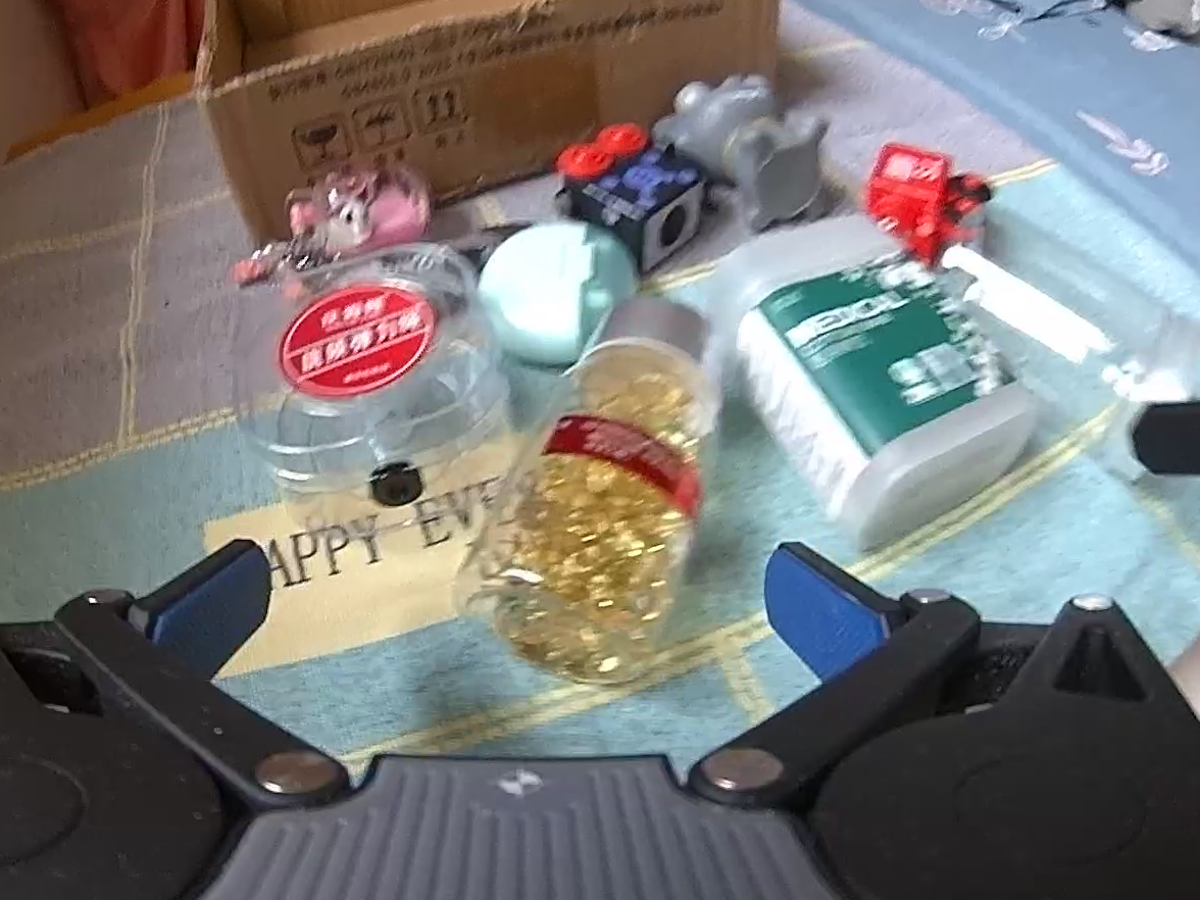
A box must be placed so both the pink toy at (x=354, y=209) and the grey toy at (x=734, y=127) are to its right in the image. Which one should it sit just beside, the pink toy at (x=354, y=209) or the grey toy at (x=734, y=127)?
the pink toy
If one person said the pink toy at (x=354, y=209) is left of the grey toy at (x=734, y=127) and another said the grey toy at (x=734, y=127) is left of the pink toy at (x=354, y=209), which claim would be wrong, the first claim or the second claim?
the second claim
